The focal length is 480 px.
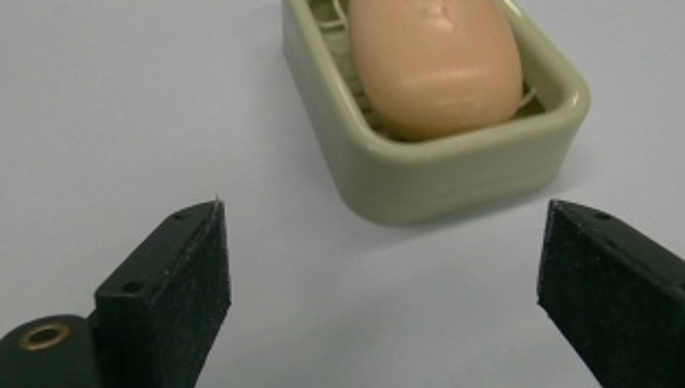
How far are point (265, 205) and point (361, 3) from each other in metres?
0.080

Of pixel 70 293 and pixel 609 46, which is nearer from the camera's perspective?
pixel 70 293

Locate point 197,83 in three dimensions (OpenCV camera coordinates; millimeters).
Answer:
(-62, -47, 203)

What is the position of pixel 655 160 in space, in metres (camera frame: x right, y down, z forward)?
(0.119, -0.013, 0.181)

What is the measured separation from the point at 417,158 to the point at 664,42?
0.548ft

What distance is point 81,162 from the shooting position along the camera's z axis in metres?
0.176

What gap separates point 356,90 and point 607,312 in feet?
0.379

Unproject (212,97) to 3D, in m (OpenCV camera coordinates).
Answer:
(-0.055, -0.041, 0.198)

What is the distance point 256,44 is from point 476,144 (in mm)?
125

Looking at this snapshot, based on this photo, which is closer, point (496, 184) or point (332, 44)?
point (496, 184)

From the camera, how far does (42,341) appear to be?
6.4cm

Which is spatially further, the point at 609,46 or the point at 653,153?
the point at 609,46

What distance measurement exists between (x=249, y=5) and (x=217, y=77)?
56 mm

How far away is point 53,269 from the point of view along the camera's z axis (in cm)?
14.9

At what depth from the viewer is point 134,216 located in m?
0.162

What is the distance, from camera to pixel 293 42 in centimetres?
19.1

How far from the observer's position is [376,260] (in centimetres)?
15.3

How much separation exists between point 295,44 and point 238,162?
5.3 cm

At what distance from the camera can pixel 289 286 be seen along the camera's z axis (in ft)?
0.482

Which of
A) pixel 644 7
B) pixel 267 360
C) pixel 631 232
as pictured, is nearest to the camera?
pixel 631 232

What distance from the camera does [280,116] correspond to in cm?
19.2

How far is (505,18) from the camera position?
0.170 m

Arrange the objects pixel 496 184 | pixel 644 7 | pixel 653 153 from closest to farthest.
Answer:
pixel 496 184 < pixel 653 153 < pixel 644 7
